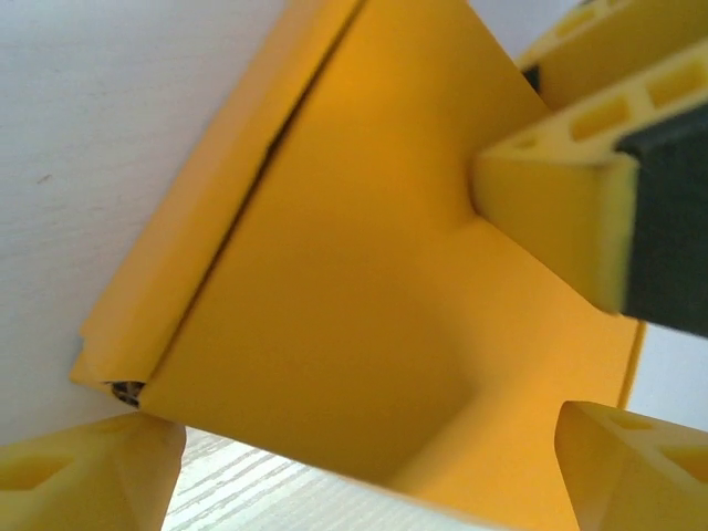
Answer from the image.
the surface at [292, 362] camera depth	9 cm
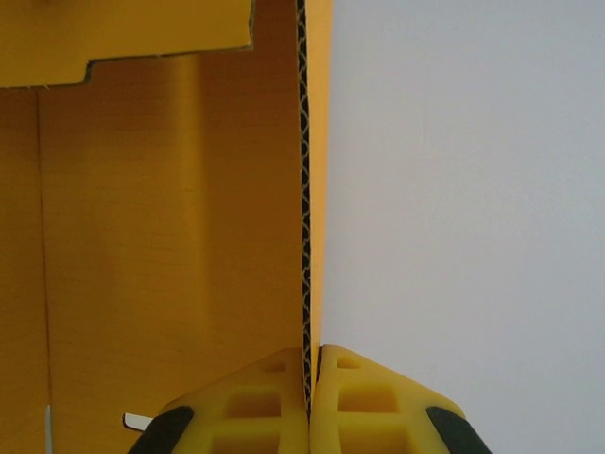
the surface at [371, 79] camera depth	40 cm
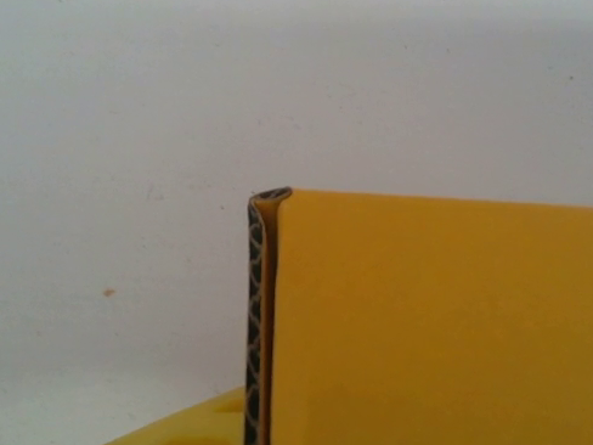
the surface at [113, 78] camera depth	17 cm
